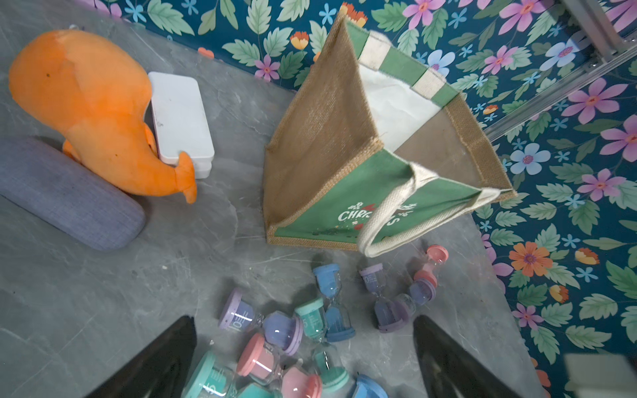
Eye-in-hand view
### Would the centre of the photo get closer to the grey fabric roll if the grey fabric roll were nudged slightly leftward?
No

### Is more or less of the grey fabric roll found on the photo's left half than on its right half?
More

